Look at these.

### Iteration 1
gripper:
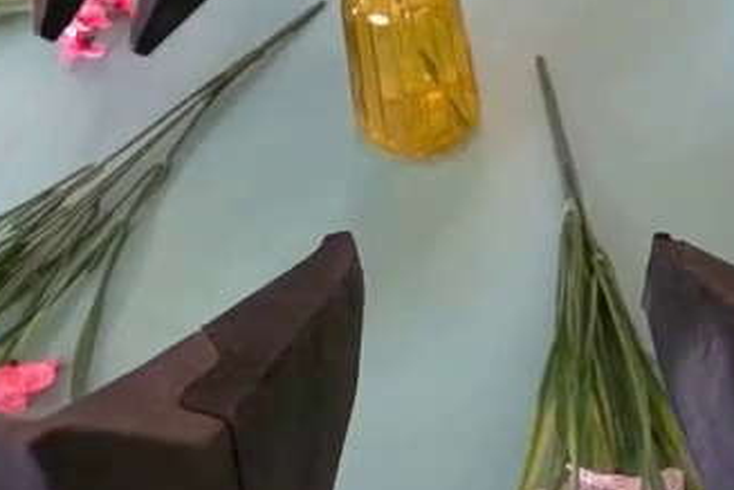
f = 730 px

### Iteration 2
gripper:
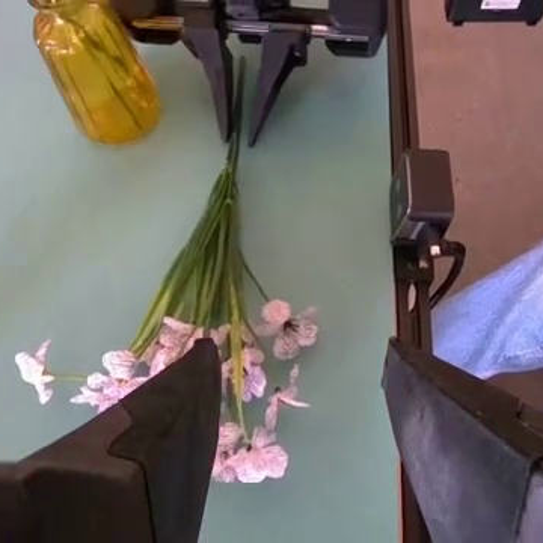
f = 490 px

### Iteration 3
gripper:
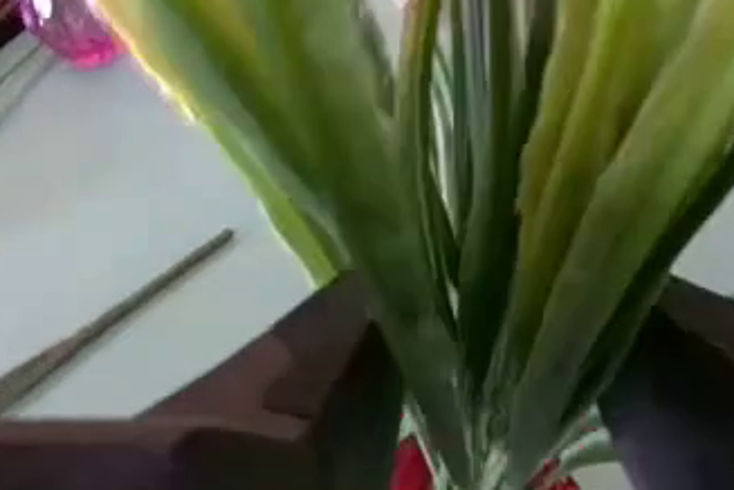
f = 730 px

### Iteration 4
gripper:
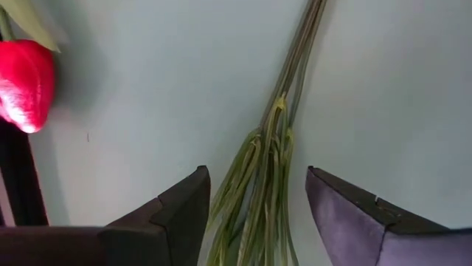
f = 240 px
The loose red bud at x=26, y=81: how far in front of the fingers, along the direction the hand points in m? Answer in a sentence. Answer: The loose red bud at x=26, y=81 lies ahead of the gripper tips, along the gripper axis, by 0.018 meters.
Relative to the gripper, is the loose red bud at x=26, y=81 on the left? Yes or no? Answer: Yes.
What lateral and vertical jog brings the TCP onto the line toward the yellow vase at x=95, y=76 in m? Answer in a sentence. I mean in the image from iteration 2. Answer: You point straight at the yellow vase at x=95, y=76 after moving 0.119 meters left and 0.070 meters up.
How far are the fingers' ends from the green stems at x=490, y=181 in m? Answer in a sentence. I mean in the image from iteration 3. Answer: Measured at the fingertips, my distance to the green stems at x=490, y=181 is 0.031 meters.
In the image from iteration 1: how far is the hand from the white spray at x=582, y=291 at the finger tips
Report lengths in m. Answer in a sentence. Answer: The white spray at x=582, y=291 is located 0.189 meters from the end effector's fingertips.
